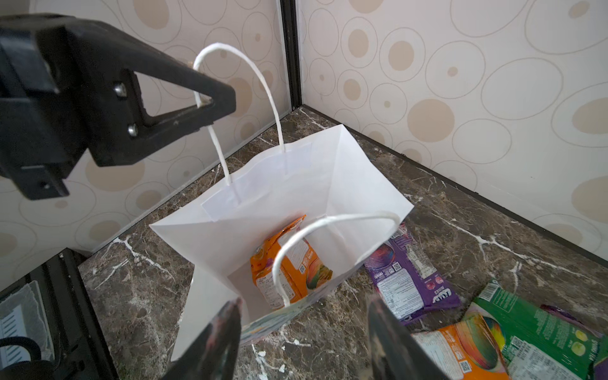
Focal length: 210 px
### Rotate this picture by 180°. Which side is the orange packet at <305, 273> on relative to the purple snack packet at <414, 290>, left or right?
right

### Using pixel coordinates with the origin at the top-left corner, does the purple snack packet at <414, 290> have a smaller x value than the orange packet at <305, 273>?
no

